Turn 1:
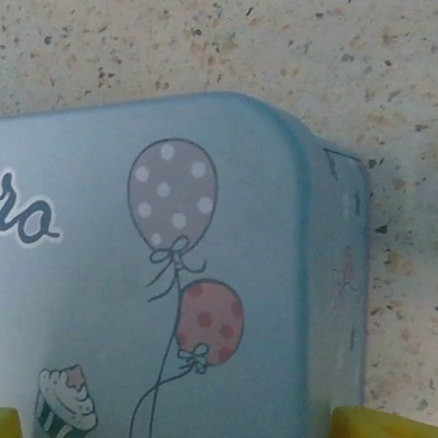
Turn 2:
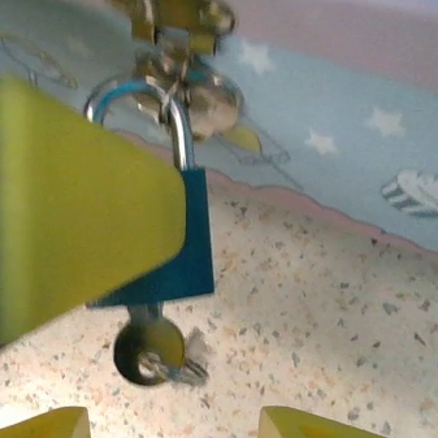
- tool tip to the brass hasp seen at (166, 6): 7 centimetres
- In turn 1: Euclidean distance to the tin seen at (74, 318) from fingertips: 3 centimetres
